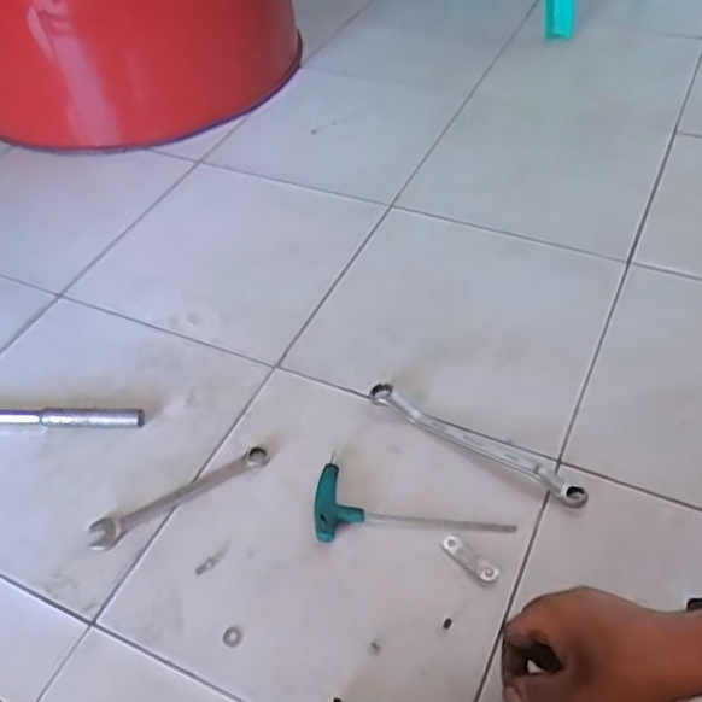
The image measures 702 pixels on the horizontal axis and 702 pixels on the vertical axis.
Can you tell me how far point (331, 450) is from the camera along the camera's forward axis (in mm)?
703

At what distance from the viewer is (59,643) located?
1.931 ft

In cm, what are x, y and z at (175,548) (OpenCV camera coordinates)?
(-15.3, 17.2, 63.5)

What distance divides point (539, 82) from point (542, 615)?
0.972 meters

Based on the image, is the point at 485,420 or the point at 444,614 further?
the point at 485,420

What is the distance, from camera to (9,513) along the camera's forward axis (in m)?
0.674

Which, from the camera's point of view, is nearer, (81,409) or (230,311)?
(81,409)

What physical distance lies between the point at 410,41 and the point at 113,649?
3.922 feet

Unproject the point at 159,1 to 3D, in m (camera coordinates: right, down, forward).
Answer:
(-0.290, -0.529, 1.101)

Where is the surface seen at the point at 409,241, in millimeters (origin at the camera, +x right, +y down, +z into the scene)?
(70, -131, 876)

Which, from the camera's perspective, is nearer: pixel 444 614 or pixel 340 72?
pixel 444 614

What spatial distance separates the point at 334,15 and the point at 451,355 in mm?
884

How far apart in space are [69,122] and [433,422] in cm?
80.3

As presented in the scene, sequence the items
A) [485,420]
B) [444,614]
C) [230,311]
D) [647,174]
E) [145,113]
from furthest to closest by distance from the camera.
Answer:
[145,113] > [647,174] > [230,311] > [485,420] > [444,614]

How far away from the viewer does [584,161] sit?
3.465 ft

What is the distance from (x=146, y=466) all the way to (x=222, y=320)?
0.733 ft

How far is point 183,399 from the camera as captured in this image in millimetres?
751

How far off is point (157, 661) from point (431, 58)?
1.130m

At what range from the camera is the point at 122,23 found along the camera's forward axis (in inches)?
43.45

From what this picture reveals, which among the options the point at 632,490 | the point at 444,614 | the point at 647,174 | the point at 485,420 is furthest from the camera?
the point at 647,174

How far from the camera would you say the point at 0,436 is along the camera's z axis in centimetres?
73.0

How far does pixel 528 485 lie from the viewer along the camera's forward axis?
65.4cm

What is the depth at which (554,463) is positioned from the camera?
2.193 ft
